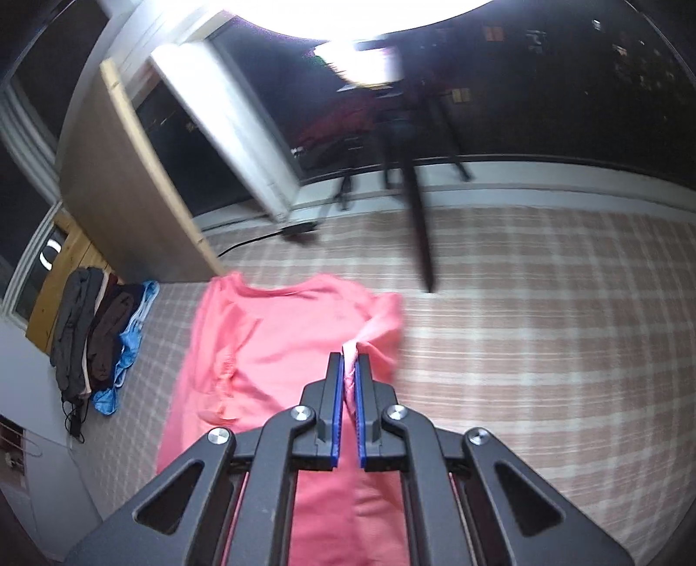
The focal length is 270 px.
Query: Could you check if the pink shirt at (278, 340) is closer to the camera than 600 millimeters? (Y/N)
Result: Y
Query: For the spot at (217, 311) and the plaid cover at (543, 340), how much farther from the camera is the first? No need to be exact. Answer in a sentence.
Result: The spot at (217, 311) sits deeper in the scene than the plaid cover at (543, 340), by 160 millimeters.
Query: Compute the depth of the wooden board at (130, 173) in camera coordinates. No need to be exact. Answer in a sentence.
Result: The wooden board at (130, 173) has a depth from the camera of 275 millimeters.
